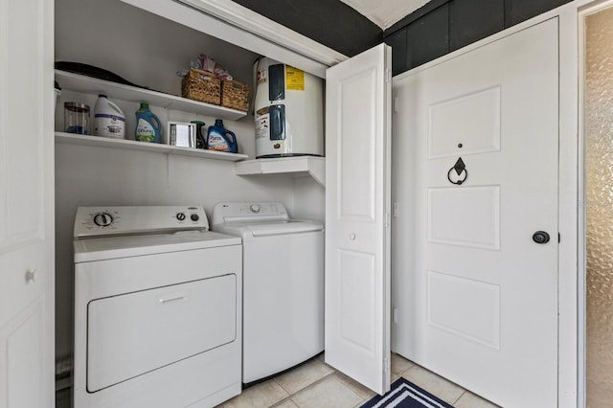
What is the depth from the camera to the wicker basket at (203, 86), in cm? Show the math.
Edge pixels: (181, 86), (221, 86)
Real size across the view ≈ 27.0 cm
Size in pixels = 221 - 181 = 40 px
Focal length ≈ 280 px
Distance = focal length · real size / size in pixels = 280 · 27.0 / 40 = 189.0 cm
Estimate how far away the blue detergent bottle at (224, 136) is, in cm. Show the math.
Edge pixels: (221, 119), (221, 151)
Real size across the view ≈ 23.9 cm
Size in pixels = 151 - 119 = 32 px
Distance = focal length · real size / size in pixels = 280 · 23.9 / 32 = 209.1 cm
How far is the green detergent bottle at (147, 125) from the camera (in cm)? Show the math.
Edge pixels: (147, 102), (146, 142)
Real size across the view ≈ 25.2 cm
Size in pixels = √((147 - 146)² + (142 - 102)²) = 40 px
Distance = focal length · real size / size in pixels = 280 · 25.2 / 40 = 176.4 cm
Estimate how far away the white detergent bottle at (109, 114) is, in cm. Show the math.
Edge pixels: (105, 95), (105, 137)
Real size across the view ≈ 24.4 cm
Size in pixels = 137 - 95 = 42 px
Distance = focal length · real size / size in pixels = 280 · 24.4 / 42 = 162.7 cm
